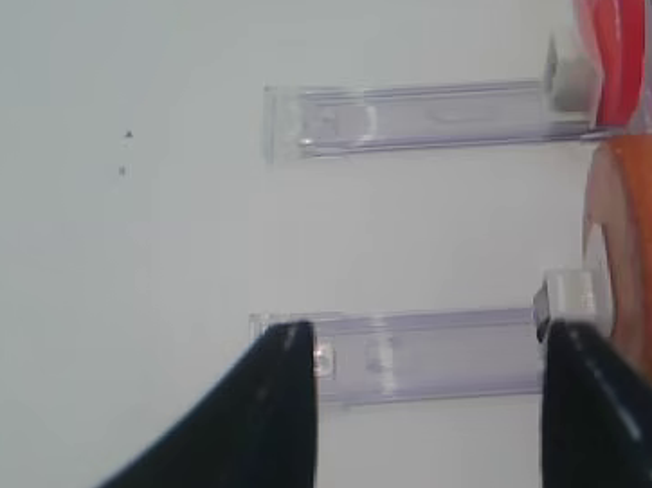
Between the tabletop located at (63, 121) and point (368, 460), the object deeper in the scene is the tabletop located at (63, 121).
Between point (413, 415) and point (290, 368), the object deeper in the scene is point (413, 415).
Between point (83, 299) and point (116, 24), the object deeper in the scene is point (116, 24).
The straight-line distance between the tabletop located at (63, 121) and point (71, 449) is 6.4 inches.
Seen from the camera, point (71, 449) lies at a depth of 14.1 inches.
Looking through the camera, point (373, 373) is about 13.8 inches away.
